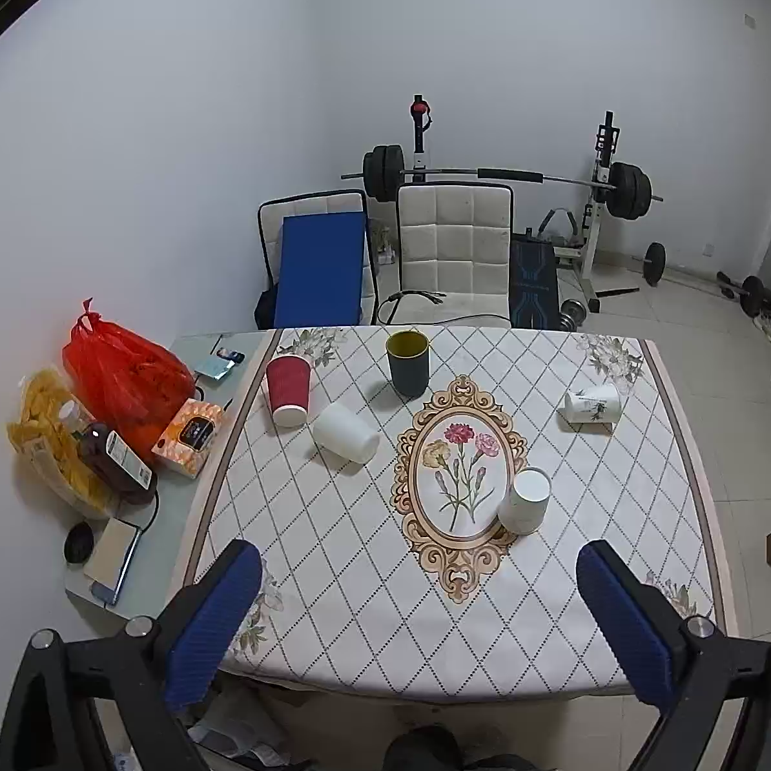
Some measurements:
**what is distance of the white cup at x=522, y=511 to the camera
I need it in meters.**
0.502 m.

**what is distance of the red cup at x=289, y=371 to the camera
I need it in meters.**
0.672 m.

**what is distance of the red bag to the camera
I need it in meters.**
0.596 m.

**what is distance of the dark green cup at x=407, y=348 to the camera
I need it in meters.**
0.678 m.

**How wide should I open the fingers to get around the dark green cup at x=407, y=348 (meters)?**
0.066 m.

